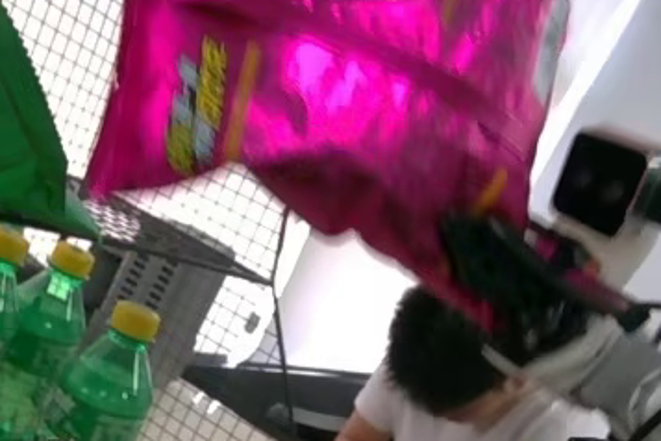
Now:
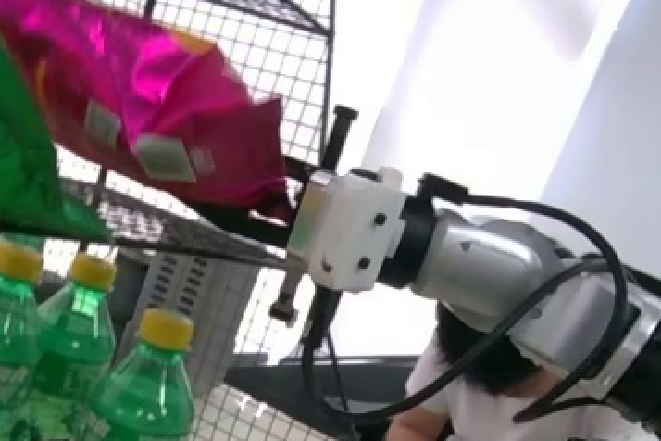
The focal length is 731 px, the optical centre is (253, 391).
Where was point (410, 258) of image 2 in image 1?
moved
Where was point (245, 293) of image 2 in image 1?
[209, 297]
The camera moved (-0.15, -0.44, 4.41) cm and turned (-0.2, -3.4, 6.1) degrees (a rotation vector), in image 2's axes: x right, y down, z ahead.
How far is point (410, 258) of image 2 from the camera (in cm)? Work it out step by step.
In image 1: it moved, so can't triangulate
Estimated depth ~ 36.7 cm
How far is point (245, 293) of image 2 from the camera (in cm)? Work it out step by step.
In image 1: (209, 297)
Lens distortion: small
With the camera's turn undone = (209, 297) rotated by (0.2, 3.4, -6.1) degrees = (242, 298)
Parallax in y = 298 - 293 = 5 px, too small to triangulate
Estimated depth ~ 73.9 cm
